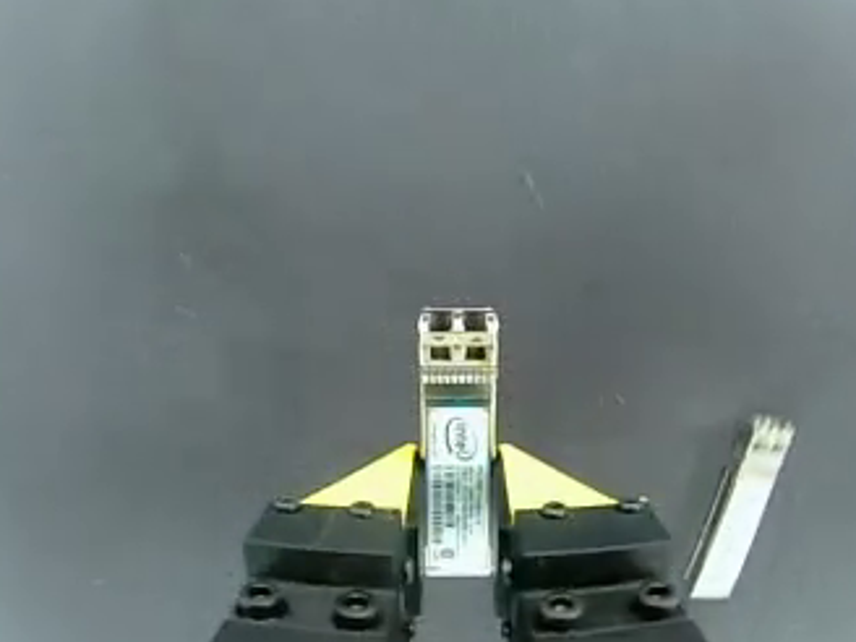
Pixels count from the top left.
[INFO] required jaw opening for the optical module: 1.6 cm
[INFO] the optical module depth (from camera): 10.3 cm
